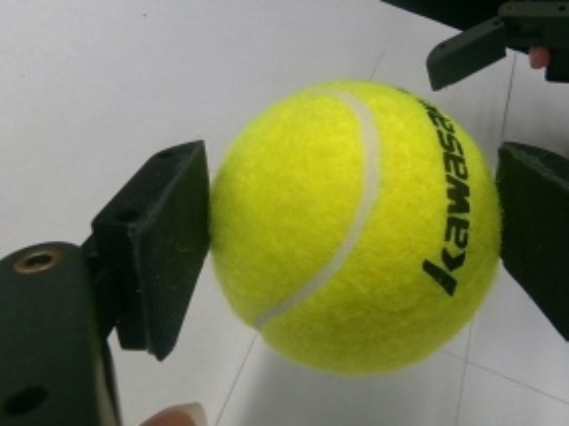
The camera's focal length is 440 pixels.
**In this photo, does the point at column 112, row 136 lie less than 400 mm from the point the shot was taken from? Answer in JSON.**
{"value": true}

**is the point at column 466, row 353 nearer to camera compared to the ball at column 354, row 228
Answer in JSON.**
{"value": false}

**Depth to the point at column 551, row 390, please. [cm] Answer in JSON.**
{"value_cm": 19.2}

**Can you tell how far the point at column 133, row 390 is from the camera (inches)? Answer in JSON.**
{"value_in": 6.8}

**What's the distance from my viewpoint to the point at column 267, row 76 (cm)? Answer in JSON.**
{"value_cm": 27.5}

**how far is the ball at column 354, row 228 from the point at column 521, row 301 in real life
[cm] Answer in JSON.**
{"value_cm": 18.9}

